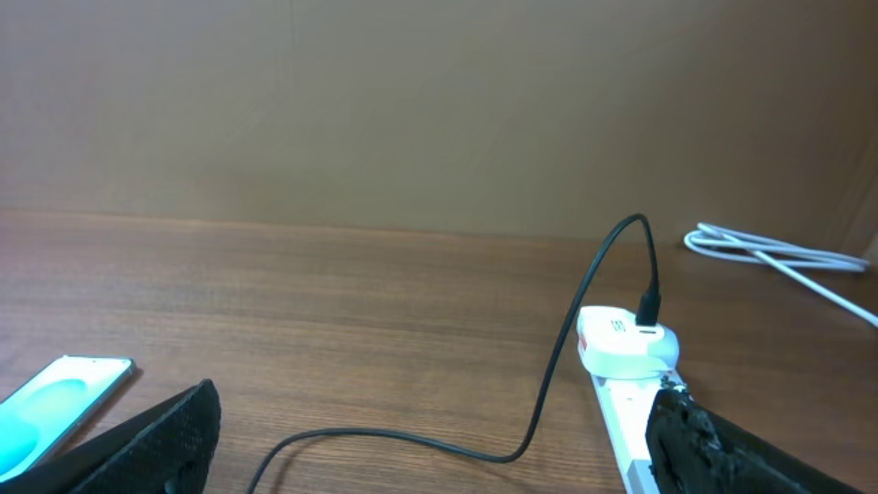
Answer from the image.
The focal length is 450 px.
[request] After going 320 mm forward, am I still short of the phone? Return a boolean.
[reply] false
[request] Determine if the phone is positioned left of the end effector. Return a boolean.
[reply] true
